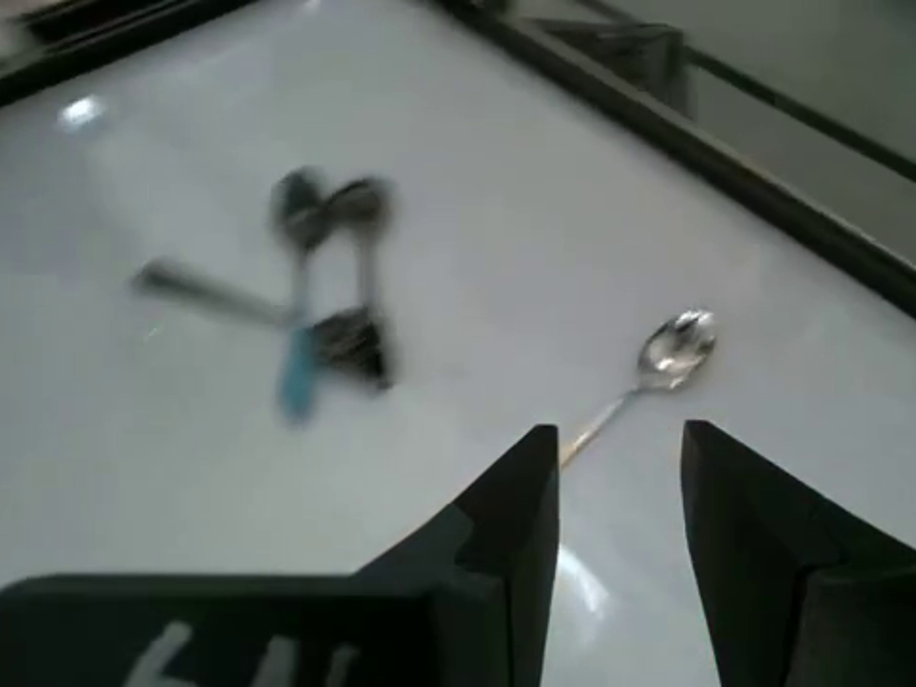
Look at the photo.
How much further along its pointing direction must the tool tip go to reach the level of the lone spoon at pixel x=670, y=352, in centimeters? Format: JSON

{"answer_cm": 25.1}

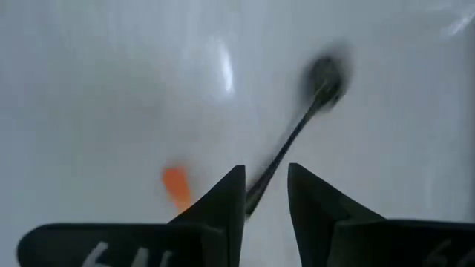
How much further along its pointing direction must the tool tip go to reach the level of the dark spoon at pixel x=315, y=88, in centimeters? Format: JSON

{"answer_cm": 12.8}

